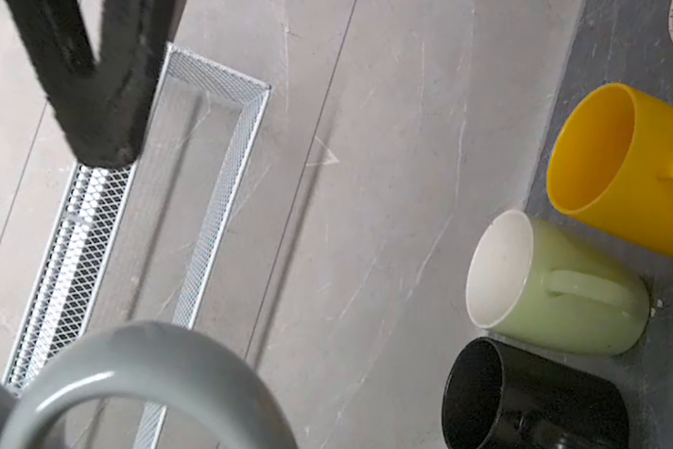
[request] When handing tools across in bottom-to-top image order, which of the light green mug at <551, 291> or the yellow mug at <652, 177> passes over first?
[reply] The light green mug
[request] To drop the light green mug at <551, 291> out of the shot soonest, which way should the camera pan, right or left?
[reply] Left
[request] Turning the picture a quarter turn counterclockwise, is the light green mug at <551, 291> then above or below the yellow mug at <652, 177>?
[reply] Below
